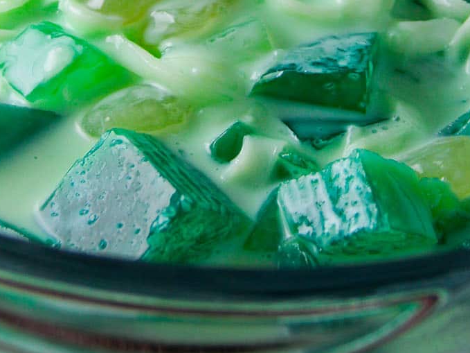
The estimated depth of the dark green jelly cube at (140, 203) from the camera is 30 cm.
